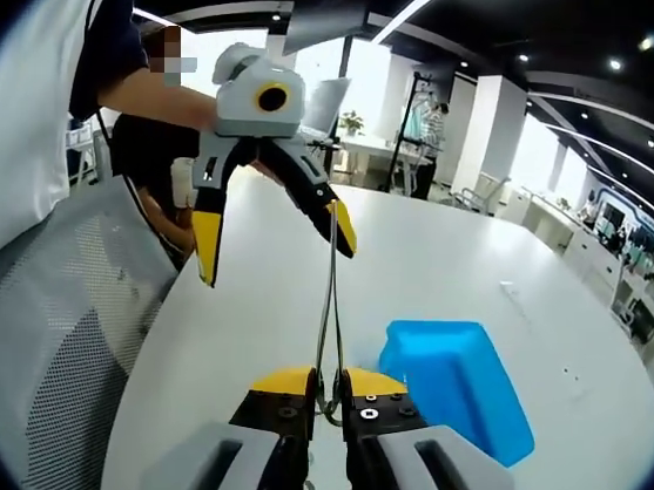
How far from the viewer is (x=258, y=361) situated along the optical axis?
0.715 feet

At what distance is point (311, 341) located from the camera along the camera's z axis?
9.94 inches

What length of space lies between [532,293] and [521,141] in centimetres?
471.2

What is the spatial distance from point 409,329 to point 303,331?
11.5 cm

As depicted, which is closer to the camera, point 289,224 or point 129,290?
point 129,290

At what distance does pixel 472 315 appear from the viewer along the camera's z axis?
326mm

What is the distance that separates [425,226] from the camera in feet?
1.971

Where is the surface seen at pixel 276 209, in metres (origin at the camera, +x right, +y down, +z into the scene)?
(-0.111, -0.080, 0.537)

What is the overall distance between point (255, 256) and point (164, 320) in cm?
17.4

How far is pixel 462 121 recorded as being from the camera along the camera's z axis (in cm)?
353.7

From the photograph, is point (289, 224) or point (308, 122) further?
point (308, 122)

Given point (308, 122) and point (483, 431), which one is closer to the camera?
point (483, 431)

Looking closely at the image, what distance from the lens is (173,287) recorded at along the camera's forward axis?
0.907ft

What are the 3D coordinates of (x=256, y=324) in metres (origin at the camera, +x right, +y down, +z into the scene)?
(-0.079, 0.088, 0.260)

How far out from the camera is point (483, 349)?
21.6cm

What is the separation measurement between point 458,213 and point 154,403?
91.0 centimetres

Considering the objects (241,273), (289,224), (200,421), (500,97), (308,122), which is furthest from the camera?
(500,97)

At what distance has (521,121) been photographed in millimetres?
2803

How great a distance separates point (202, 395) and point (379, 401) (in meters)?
0.179

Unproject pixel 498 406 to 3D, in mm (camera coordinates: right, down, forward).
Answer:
(170, 158, 162)

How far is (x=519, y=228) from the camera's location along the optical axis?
85.5 centimetres

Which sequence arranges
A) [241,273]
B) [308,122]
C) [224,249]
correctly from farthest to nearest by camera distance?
[308,122]
[224,249]
[241,273]

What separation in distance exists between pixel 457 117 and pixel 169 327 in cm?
474.6
